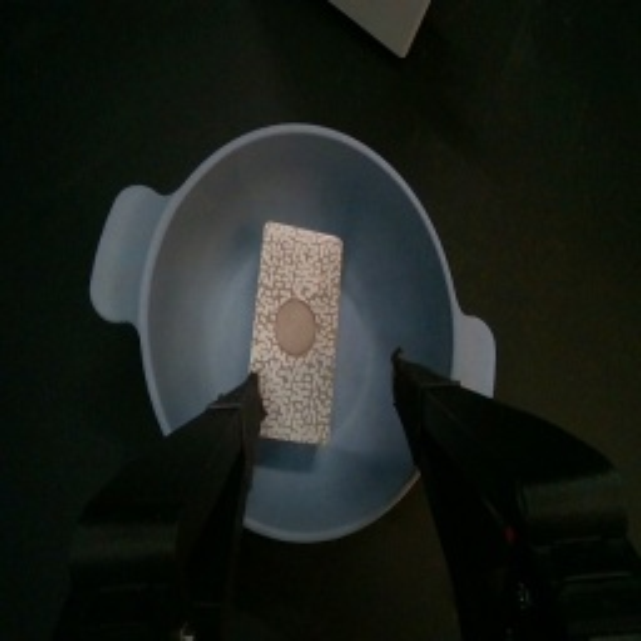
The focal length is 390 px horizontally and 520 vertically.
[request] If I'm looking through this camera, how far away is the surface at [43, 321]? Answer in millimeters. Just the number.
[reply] 182
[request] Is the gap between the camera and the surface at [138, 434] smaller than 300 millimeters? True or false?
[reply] True.
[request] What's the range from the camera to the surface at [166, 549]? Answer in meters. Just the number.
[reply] 0.069
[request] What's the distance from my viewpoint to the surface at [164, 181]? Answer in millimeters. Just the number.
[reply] 199
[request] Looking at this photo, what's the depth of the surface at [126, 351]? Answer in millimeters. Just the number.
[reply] 186
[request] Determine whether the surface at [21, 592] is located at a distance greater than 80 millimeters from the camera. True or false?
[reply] True.
